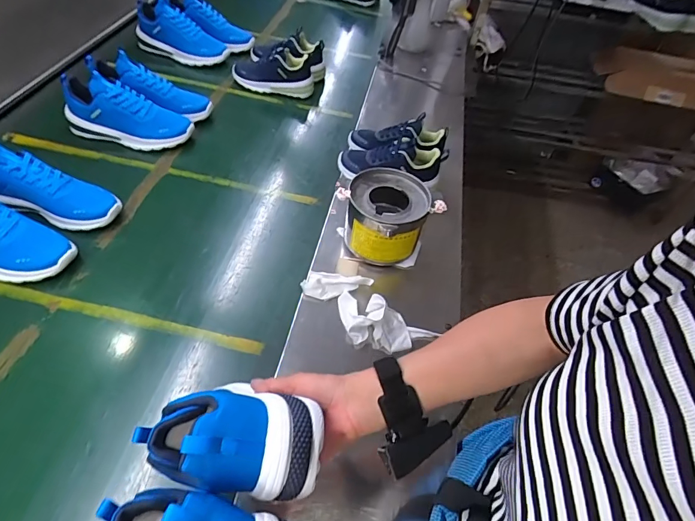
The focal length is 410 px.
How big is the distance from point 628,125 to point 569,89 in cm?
38.7

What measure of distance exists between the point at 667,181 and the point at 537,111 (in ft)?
2.055

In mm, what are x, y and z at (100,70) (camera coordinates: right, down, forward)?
(-533, -412, 887)

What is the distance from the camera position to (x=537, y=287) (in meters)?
1.634

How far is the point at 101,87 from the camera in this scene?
828 mm

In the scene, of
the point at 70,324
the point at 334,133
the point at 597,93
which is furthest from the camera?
the point at 597,93

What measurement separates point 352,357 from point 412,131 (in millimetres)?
482

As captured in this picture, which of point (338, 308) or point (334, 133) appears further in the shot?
point (334, 133)

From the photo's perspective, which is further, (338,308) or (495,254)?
(495,254)

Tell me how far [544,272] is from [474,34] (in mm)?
930

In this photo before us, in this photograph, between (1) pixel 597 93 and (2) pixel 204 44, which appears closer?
(2) pixel 204 44

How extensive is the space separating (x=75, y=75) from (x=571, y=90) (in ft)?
5.234

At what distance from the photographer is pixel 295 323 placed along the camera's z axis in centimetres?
64.5

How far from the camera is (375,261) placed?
0.720m

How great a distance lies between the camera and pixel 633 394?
0.743 feet

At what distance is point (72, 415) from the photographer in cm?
54.8

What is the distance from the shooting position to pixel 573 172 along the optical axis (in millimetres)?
1879

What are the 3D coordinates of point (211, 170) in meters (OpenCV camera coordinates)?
(-0.289, -0.191, 0.873)

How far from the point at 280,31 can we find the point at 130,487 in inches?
54.84

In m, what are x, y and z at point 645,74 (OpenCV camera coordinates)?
(1.034, -0.645, 1.423)

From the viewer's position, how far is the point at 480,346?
1.235 feet

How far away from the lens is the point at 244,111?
1061 mm

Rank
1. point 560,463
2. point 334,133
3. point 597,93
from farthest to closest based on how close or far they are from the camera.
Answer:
point 597,93 > point 334,133 > point 560,463
